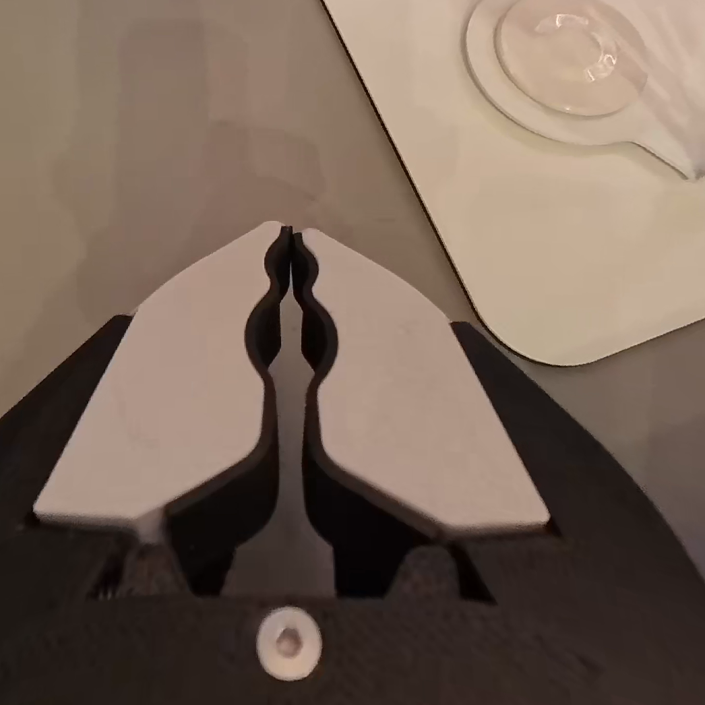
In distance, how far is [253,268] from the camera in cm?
10.6

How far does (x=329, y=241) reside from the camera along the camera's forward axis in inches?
4.59

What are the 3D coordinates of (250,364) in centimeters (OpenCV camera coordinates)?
(-1.7, 0.1, 8.6)

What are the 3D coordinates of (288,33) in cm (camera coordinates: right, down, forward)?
(-2.8, -13.5, 20.6)

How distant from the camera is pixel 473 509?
0.073 meters

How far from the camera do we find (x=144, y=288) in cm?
17.6

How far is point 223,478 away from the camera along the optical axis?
71 mm

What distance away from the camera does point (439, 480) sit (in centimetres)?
7.5

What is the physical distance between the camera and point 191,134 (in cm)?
19.0

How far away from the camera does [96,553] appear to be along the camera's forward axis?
2.47 inches

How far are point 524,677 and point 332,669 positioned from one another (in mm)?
17

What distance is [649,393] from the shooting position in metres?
0.200

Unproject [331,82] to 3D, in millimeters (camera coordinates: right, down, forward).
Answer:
(-10, -111, 205)
